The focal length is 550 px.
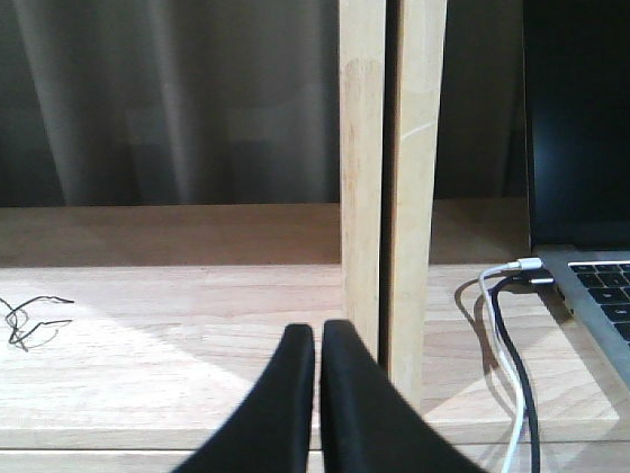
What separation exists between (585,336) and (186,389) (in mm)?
262

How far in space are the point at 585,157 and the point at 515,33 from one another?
0.173 m

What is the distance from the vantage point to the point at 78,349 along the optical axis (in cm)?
38.0

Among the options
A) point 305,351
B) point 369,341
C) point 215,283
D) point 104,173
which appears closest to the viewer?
point 305,351

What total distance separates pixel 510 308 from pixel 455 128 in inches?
10.42

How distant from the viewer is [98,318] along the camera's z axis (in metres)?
0.410

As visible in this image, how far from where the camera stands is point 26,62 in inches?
23.21

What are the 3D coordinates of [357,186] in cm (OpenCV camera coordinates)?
(1.9, -2.2, 24.8)

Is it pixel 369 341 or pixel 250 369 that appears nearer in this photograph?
pixel 369 341

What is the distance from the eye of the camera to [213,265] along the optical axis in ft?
1.552

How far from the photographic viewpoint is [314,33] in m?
0.586

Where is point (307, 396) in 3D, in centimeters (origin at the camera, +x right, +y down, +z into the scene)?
(-0.1, 2.5, 8.9)

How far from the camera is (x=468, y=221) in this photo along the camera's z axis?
0.534m

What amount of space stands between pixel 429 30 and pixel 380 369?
169 mm

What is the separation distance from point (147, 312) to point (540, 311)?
28.4 cm

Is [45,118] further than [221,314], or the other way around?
[45,118]

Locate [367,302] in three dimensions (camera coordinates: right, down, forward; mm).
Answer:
(26, 32, 275)

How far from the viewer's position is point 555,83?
45.8cm

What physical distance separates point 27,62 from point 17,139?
111mm

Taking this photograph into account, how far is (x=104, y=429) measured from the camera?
0.320m

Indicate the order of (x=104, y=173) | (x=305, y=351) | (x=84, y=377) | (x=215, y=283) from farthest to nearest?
(x=104, y=173), (x=215, y=283), (x=84, y=377), (x=305, y=351)

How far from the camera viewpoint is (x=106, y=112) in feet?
2.031

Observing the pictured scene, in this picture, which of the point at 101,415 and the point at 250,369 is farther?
the point at 250,369
